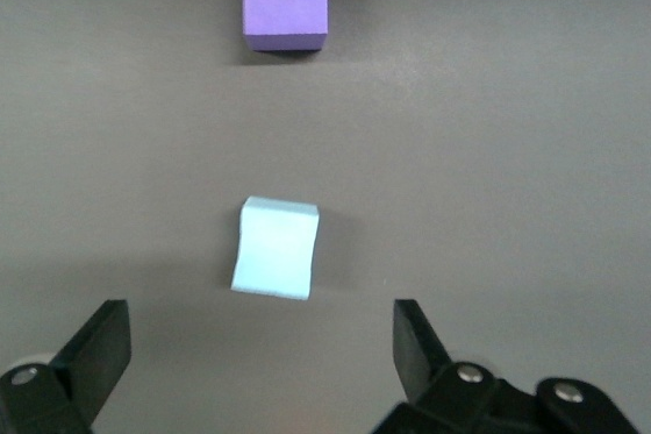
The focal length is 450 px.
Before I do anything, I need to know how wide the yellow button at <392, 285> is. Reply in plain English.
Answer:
The camera can't see the yellow button from here.
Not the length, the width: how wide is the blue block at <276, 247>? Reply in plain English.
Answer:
Somewhere near 6.1 cm.
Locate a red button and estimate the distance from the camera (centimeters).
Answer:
I can't find the red button in this picture.
